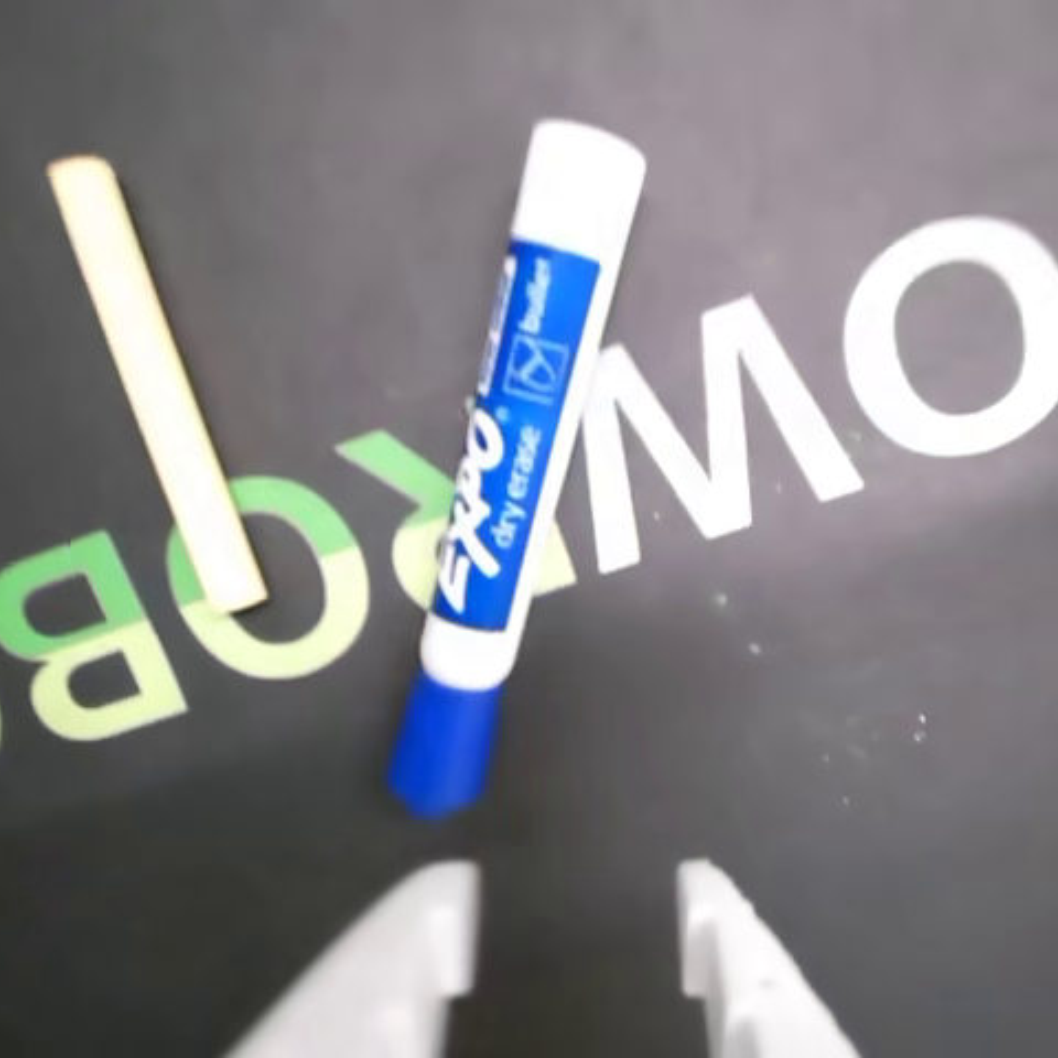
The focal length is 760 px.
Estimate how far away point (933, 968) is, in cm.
15.8
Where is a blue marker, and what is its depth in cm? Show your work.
Location: (583, 177)
Edge pixels: (437, 816), (594, 128)
Size in the image = √((594 - 437)² + (816 - 128)²) = 706 px
True size ≈ 11.6 cm
Distance = focal length · true size / size in the image = 760 · 11.6 / 706 = 12.5 cm
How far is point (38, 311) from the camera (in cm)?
13.9
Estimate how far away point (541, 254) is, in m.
0.116
